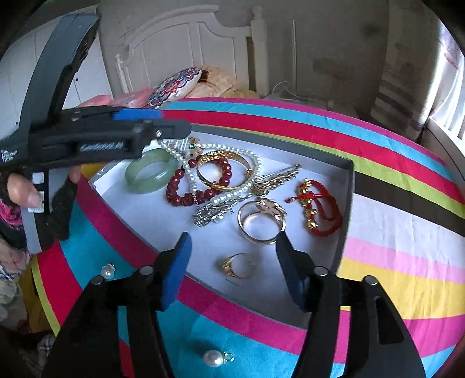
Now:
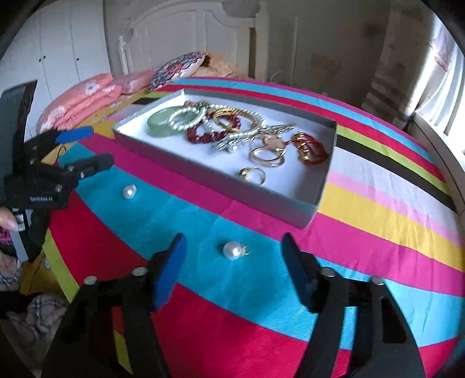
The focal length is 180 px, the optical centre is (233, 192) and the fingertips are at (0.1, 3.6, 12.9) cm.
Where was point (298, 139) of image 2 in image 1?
[304, 192]
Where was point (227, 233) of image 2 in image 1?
[209, 335]
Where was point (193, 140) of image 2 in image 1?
[173, 202]
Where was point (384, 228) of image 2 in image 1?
[399, 304]
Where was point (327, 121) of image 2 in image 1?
[340, 160]
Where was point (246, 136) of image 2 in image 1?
[237, 197]
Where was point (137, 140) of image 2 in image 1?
[109, 208]
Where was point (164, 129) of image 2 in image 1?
[142, 184]
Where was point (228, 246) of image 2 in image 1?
[209, 355]
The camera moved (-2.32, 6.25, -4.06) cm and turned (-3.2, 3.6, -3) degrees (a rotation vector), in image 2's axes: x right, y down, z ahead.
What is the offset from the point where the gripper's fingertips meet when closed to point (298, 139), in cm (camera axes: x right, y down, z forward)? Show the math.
In image 1: (304, 192)
Lens distortion: too large to triangulate
Depth ≈ 21.3 cm
Right of the camera ≈ 8.3 cm
Down from the camera ≈ -6.8 cm
Offset = (right, down, depth) - fingertips = (8.3, -6.8, 21.3) - (0.1, 3.6, 12.9) = (8.2, -10.4, 8.4) cm
Is that point where the fingertips would close? no
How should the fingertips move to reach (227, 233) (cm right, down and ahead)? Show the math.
In image 1: (209, 335)
Lens distortion: too large to triangulate
Depth ≈ 14.1 cm
Right of the camera = (x - centre x) × depth / focal length = (227 - 233) × 14.1 / 180 = -0.5 cm
Down from the camera = (y - centre y) × depth / focal length = (233 - 192) × 14.1 / 180 = 3.2 cm
Offset = (right, down, depth) - fingertips = (-0.5, 3.2, 14.1) - (0.1, 3.6, 12.9) = (-0.6, -0.4, 1.2) cm
Is that point where the fingertips would close? maybe
